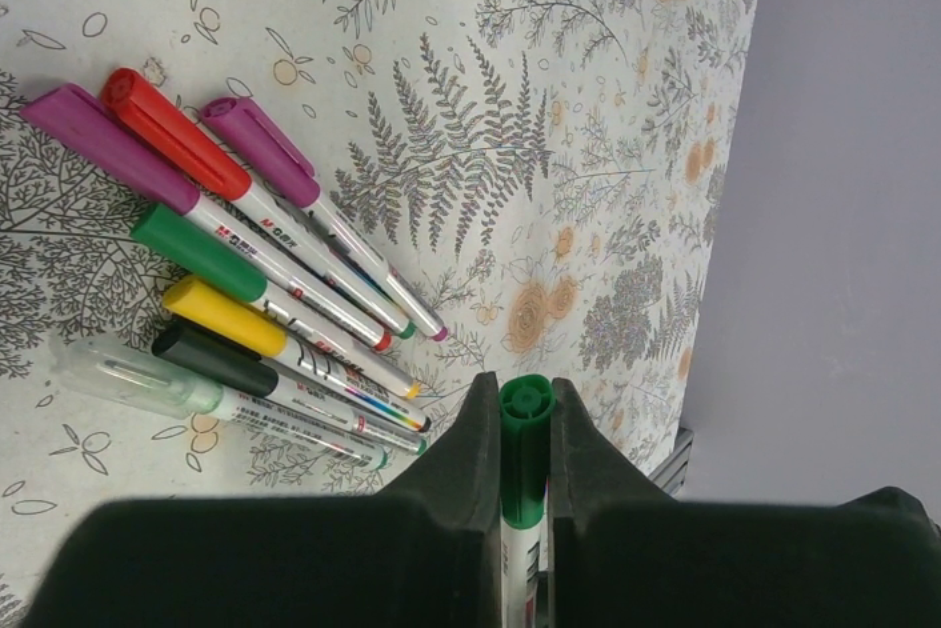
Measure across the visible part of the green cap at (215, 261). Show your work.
Actual size ≈ 4.1 cm
Endpoints: (142, 218), (264, 291)
Apparent size = √((264 − 142)² + (291 − 218)²) = 142 px
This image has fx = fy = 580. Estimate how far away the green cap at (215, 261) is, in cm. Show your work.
Depth = focal length × actual size / apparent size = 580 × 4.1 / 142 = 16.7 cm
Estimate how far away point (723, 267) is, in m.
0.705
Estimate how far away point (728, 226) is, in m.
0.692
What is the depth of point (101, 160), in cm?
14.4
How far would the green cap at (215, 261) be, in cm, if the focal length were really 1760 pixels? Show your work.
Depth = focal length × actual size / apparent size = 1760 × 4.1 / 142 = 50.8 cm
